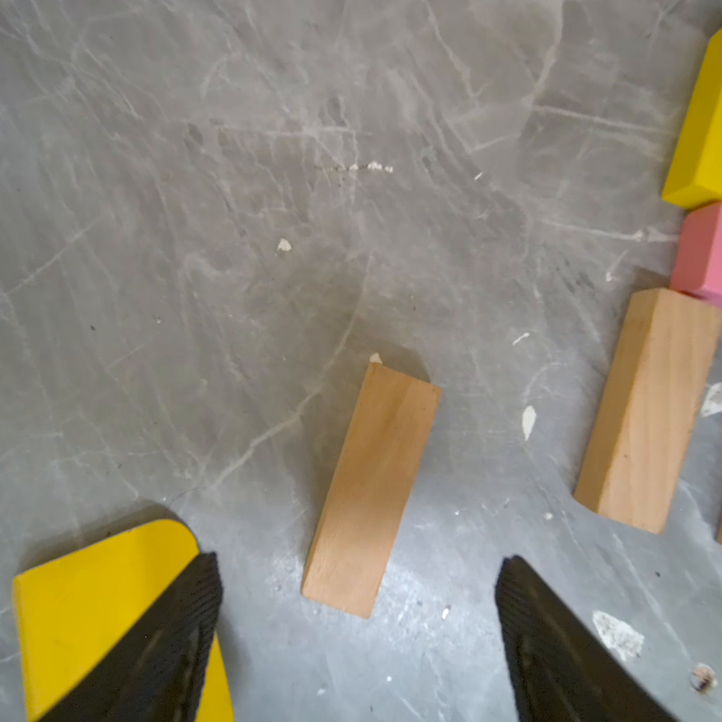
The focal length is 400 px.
how big is the loose tan block at <370, 488> lengthwise
Reply in plain English.
Around 7.5 centimetres long.
the loose tan block at <370, 488>, width
Reply in plain English.
Probably around 2.6 centimetres.
Work out how far the loose tan block at <370, 488> is from the camera's viewpoint. Reply in plain English.
Estimated at 13.1 centimetres.
